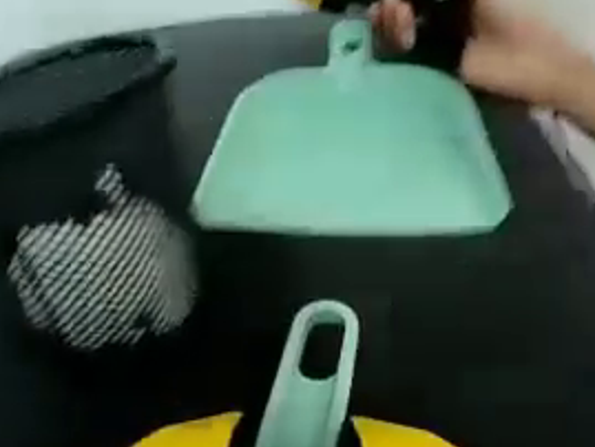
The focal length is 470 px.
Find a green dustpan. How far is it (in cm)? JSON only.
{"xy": [350, 147], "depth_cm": 27.3}
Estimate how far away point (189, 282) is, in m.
0.17
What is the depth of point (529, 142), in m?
0.27
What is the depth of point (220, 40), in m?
0.52
